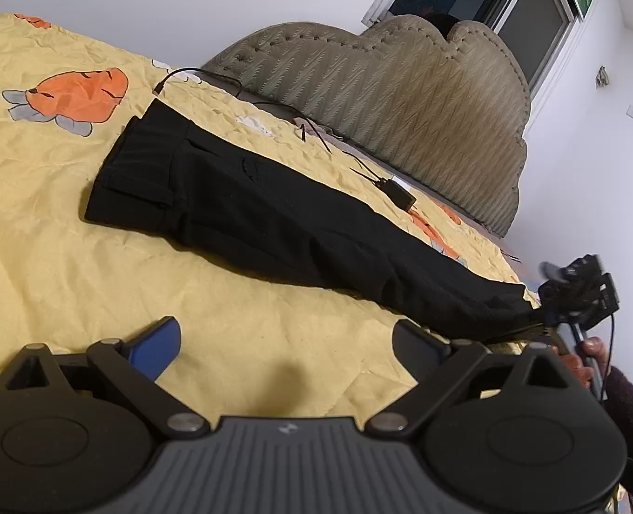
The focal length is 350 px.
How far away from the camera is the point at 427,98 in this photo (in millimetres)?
1219

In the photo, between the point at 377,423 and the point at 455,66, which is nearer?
the point at 377,423

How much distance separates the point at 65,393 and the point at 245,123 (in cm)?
48.9

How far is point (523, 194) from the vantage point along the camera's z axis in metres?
2.064

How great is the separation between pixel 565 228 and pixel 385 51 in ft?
6.020

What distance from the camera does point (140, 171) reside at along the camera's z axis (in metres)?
0.191

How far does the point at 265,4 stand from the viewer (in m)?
0.818

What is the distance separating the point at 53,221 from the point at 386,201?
538 mm

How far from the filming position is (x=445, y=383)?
0.256 ft

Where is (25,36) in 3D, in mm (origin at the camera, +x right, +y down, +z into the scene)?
(-412, -316, 284)

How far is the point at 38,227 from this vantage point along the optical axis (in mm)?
129

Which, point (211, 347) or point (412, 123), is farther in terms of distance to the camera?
point (412, 123)

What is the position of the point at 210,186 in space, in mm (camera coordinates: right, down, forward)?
(-69, -46, 215)

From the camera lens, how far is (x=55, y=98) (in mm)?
223

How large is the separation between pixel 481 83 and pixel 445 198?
0.617m

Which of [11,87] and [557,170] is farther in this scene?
[557,170]

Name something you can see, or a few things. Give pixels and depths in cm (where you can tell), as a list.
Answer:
- black pants (261, 209): 22.9 cm
- padded headboard (391, 97): 115.9 cm
- yellow bed sheet (19, 232): 11.8 cm
- black cable (304, 116)

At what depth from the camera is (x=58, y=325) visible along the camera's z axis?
0.107 m
